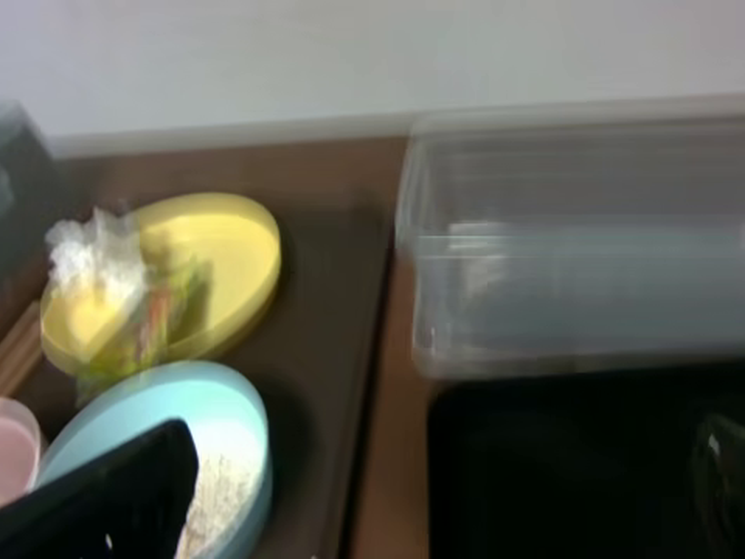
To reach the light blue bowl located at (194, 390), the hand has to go left.
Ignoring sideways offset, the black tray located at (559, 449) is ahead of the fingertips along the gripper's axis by 15 cm.
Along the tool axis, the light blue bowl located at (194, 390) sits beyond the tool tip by 17 cm.
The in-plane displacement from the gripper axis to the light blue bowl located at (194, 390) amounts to 14 cm left and 11 cm down.
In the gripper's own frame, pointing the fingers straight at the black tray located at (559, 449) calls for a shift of 7 cm right and 14 cm down.
